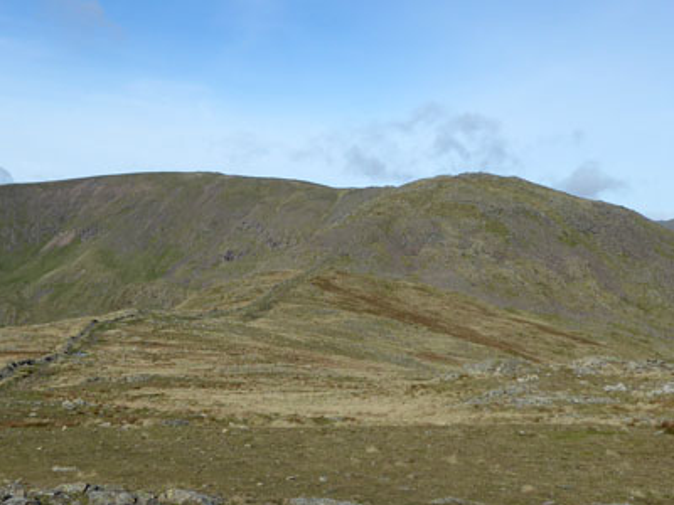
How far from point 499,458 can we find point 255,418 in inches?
790

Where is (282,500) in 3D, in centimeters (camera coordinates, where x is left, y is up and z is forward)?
(226, -1002, 2607)

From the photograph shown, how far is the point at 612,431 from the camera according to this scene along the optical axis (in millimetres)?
48049

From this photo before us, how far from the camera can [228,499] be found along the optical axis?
2575 centimetres

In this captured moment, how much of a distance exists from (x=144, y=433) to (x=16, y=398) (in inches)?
775

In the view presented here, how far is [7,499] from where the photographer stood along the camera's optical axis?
2341 cm

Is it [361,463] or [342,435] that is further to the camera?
[342,435]

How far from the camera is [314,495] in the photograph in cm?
2816

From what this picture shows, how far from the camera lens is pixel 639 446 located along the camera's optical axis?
4308 centimetres

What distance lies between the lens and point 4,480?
94.8 feet

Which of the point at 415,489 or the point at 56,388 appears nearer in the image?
the point at 415,489

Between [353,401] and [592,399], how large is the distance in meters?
20.6

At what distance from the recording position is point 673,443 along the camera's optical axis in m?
44.0

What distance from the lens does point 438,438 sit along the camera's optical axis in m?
45.9

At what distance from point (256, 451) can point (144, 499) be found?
49.7ft

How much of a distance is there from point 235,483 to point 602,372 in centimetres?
5787

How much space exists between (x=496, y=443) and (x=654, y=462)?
8.96 m

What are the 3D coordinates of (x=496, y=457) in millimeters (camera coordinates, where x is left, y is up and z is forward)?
(-9061, -12143, 39812)

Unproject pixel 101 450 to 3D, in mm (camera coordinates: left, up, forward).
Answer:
(14172, -12038, 38162)

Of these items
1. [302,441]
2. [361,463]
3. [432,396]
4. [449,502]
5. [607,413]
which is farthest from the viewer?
[432,396]

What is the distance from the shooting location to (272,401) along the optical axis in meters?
60.5

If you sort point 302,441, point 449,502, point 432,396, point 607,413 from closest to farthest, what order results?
point 449,502, point 302,441, point 607,413, point 432,396

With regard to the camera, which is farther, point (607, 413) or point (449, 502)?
point (607, 413)
